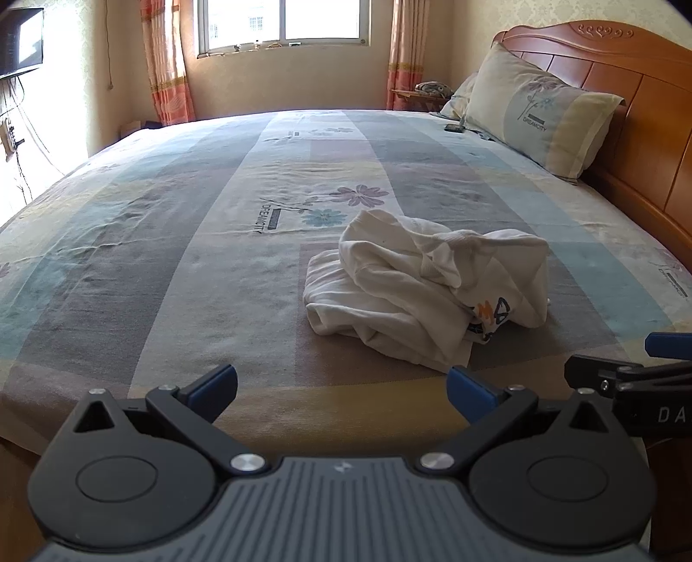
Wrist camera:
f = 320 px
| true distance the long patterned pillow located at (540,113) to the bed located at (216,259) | 99.8 centimetres |
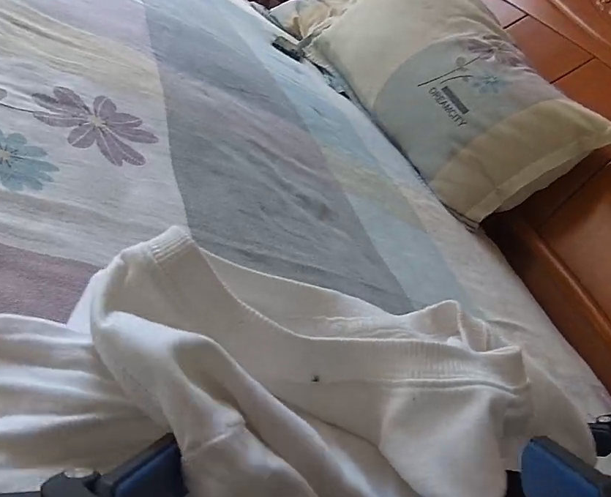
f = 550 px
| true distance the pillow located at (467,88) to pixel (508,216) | 25.5 centimetres |
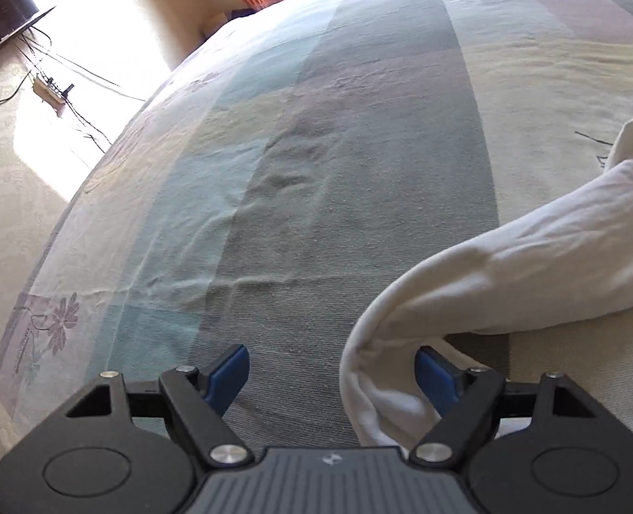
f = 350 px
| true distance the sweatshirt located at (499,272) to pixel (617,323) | 8.8 centimetres |
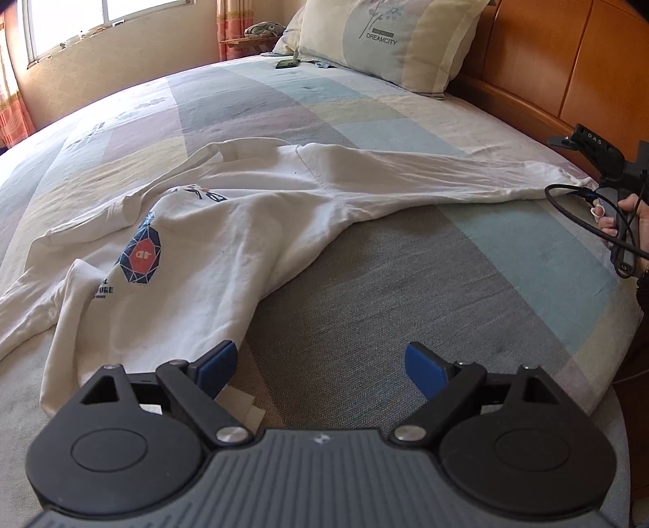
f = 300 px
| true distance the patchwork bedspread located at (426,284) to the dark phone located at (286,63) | 105.1 centimetres |
